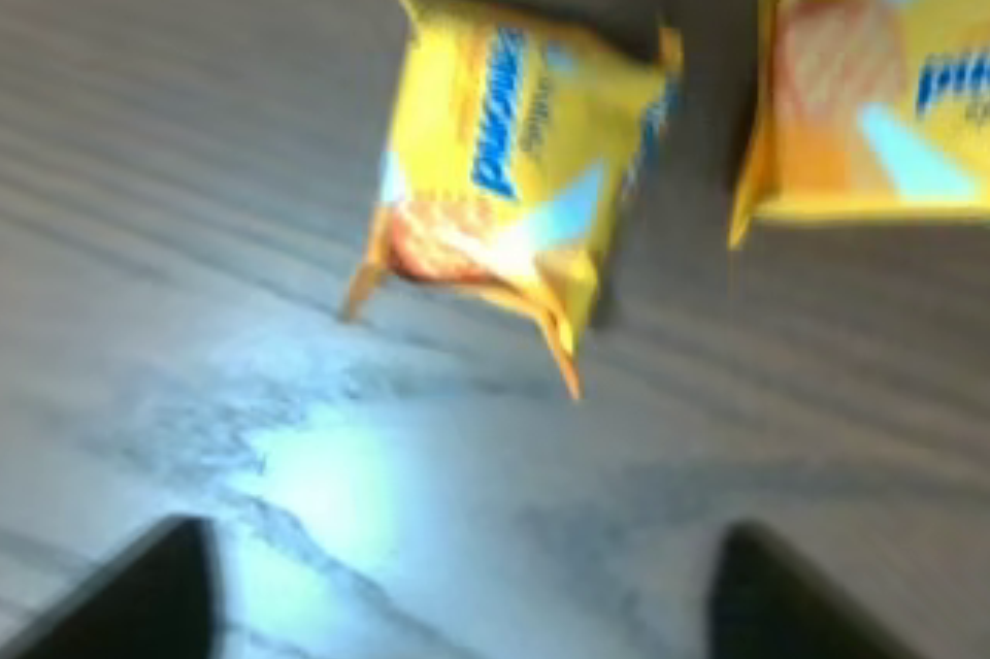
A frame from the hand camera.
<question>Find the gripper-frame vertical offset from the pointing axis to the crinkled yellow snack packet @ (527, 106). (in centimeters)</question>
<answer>0.8 up</answer>
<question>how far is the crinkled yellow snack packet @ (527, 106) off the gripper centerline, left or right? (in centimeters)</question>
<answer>1.3 right</answer>
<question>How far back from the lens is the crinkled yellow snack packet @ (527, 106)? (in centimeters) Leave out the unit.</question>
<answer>18.6</answer>
